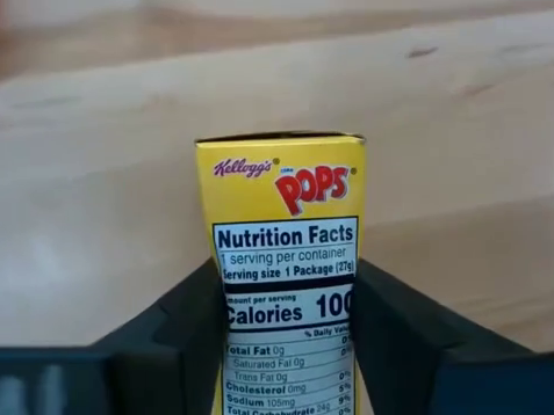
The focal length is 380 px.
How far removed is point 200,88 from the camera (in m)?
0.160

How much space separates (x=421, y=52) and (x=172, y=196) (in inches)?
5.14

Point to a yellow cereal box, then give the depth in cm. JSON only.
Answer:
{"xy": [286, 266], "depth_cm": 8.8}

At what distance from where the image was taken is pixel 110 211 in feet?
0.517

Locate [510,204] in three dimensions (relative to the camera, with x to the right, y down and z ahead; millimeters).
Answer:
(115, -1, 191)

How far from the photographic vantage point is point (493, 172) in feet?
0.617

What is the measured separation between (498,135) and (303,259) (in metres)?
0.149

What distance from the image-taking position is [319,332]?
0.298ft

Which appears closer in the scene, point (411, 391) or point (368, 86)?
point (411, 391)

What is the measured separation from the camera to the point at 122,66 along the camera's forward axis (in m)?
0.153

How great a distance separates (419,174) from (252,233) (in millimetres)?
122

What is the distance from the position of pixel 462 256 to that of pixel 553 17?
4.79 inches

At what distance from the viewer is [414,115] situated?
7.02 inches

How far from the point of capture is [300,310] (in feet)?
0.293

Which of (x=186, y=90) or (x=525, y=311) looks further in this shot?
(x=525, y=311)

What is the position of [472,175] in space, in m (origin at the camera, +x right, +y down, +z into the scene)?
(0.094, -0.015, 0.186)

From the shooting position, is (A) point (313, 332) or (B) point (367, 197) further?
(B) point (367, 197)

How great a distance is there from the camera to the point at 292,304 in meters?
0.089
